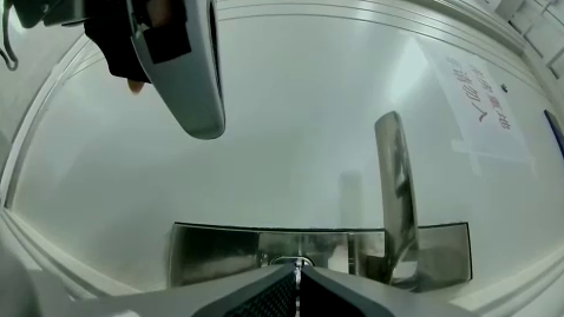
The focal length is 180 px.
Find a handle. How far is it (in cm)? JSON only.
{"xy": [394, 182], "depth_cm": 11.8}
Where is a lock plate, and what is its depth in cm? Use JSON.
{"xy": [209, 252], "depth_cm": 14.9}
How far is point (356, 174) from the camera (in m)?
0.188
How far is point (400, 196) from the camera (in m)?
0.113
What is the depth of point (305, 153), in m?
0.194
